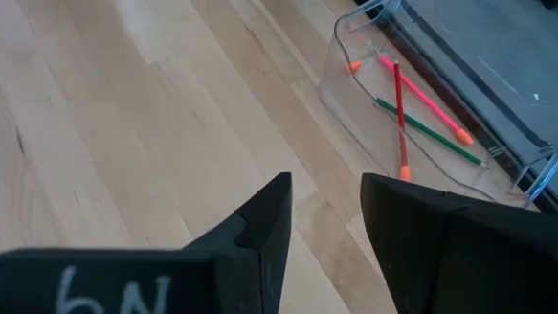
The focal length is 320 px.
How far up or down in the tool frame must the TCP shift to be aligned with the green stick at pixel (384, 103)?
down by 48 millimetres
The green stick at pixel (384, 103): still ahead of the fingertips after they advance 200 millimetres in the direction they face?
yes
